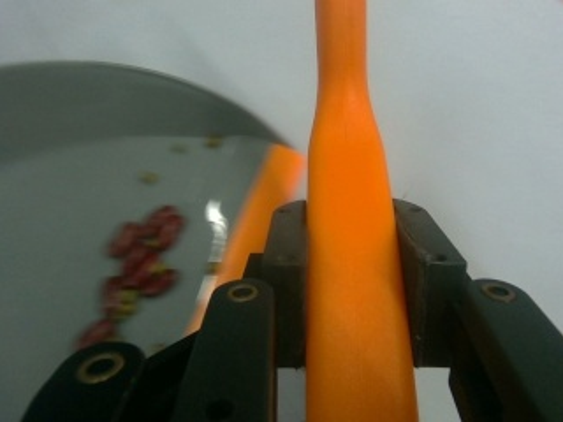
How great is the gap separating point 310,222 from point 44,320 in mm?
117

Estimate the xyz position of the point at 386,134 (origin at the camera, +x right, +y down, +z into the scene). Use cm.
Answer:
(5.3, -3.9, 19.0)

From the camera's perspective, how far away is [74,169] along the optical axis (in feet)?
0.605

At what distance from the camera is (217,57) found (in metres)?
0.219

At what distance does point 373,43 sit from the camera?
225mm

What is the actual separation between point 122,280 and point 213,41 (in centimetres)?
14.6

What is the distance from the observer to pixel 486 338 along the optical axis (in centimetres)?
5.9

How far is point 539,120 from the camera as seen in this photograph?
194 millimetres

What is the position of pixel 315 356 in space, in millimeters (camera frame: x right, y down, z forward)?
(7, 30, 77)

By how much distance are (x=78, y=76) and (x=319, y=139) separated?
167mm

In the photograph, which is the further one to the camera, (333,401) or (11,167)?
(11,167)

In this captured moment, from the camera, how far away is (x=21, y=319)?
0.151 meters

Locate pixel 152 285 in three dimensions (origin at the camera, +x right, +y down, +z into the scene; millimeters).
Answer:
(-51, 30, 156)

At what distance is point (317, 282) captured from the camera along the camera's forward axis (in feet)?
0.277

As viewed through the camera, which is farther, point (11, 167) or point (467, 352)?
point (11, 167)

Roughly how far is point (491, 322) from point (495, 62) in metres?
0.210

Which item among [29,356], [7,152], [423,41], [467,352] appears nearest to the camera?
[467,352]

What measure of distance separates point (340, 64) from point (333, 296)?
0.234ft

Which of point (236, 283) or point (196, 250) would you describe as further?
point (196, 250)

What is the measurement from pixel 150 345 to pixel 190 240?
0.144ft

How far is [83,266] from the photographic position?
0.527ft

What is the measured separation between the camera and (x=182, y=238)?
0.543 ft

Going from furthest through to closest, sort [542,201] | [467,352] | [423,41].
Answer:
[423,41]
[542,201]
[467,352]
